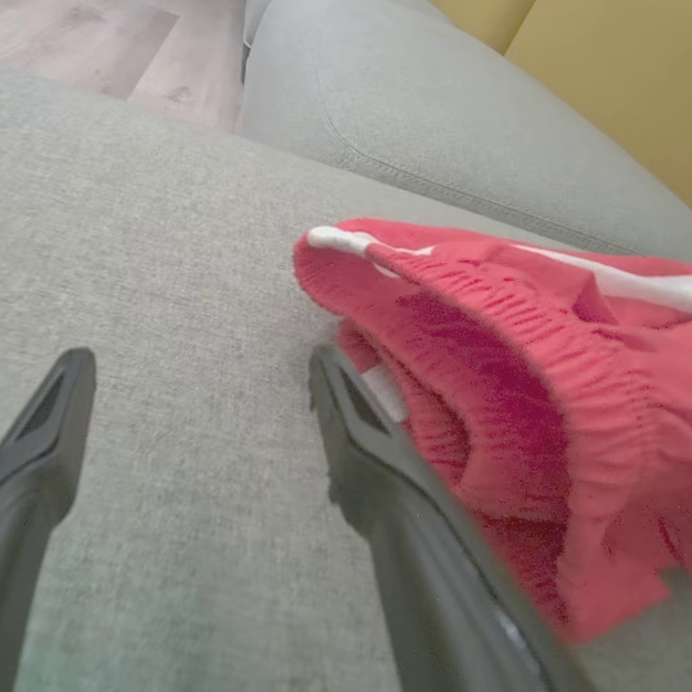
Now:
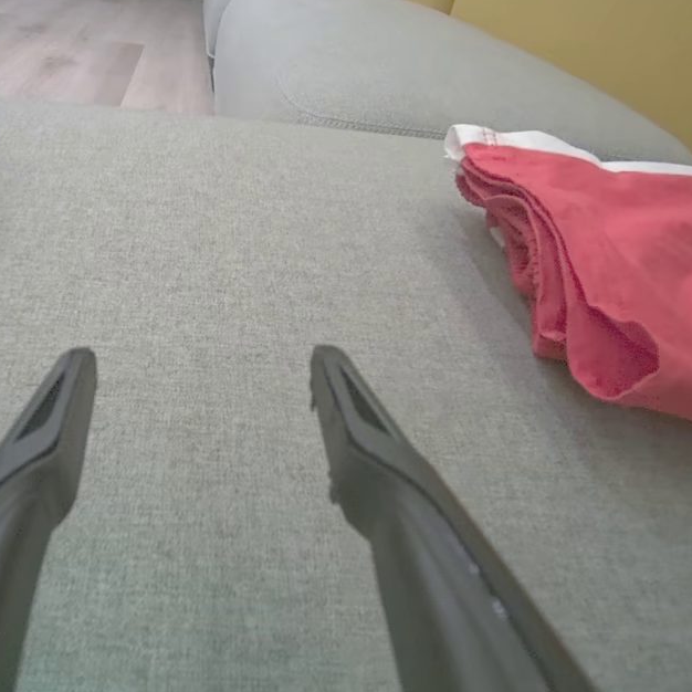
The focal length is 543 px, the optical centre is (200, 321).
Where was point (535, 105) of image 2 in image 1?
[602, 191]
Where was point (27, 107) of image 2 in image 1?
[17, 90]
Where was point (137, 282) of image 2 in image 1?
[109, 465]
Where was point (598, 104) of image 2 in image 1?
[664, 201]
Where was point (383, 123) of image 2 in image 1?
[437, 179]
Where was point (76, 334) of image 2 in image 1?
out of view
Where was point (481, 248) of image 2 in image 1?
hidden
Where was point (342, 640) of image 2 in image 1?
out of view
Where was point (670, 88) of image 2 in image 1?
out of view
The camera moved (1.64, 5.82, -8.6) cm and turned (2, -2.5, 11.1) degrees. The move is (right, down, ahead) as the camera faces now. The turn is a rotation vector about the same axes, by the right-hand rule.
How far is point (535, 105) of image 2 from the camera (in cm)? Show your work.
Match in image 1: (602, 191)
Lens distortion: too large to triangulate
Estimated depth ≈ 63.4 cm
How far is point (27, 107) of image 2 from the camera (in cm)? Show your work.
Match in image 1: (17, 90)
Lens distortion: small
With the camera's turn undone = (17, 90) rotated by (-2, 2.5, -11.1) degrees = (7, 151)
Shift in y = 151 − 107 = 44 px
Pixels from centre = 151 − 321 = -170 px
Depth = (focal length × move down − pixels from centre × move ahead) / shift = (543 × 5.82 − (-170) × (-8.6)) / 44 = (3160.26 − 1462) / 44 = 1698.26 / 44 = 38.6 cm
